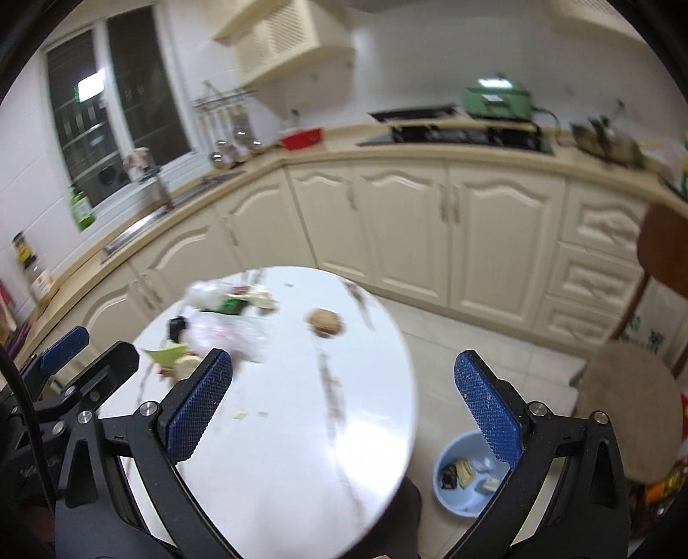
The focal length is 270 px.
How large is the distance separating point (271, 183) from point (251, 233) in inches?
10.28

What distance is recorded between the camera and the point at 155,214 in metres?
1.060

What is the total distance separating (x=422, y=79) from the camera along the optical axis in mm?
1030

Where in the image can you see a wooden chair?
(632, 413)

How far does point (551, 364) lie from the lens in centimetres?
82.5

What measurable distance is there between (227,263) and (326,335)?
0.908 meters

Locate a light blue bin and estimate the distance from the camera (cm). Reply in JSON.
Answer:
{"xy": [467, 473], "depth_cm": 59.8}

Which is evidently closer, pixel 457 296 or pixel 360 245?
pixel 457 296

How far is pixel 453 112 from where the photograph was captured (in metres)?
0.868

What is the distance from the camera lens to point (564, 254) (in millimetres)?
641

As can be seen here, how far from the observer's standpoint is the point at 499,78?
58.5 cm

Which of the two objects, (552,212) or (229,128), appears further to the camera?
(229,128)

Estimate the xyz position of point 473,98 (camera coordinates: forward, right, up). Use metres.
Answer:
(0.644, 0.435, 0.585)

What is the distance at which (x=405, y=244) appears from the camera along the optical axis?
1.083 metres

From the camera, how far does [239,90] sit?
1396 millimetres

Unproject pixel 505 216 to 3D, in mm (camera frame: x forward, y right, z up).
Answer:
(727, 538, 195)

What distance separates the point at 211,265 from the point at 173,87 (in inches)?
49.63

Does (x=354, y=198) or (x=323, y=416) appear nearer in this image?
(x=323, y=416)

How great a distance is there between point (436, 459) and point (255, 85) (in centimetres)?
232.2
